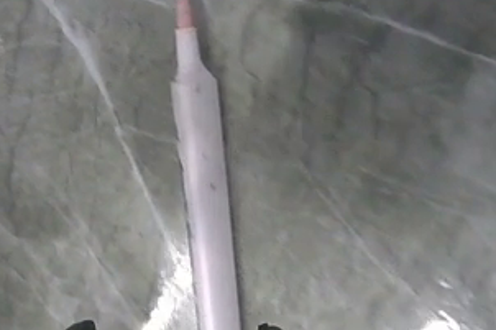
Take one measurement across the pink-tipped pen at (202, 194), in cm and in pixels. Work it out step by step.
Real size ≈ 1.3 cm
Edge pixels: (184, 197), (228, 192)
Size in the image = √((228 − 184)² + (197 − 192)²) = 44 px
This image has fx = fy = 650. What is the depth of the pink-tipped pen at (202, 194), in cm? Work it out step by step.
Depth = focal length × real size ÷ size in the image = 650 × 1.3 ÷ 44 = 19.2 cm
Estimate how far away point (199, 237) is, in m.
0.186
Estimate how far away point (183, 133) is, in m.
0.178
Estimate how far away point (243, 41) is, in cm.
16.7
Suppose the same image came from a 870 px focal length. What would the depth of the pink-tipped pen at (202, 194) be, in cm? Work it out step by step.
Depth = focal length × real size ÷ size in the image = 870 × 1.3 ÷ 44 = 25.7 cm
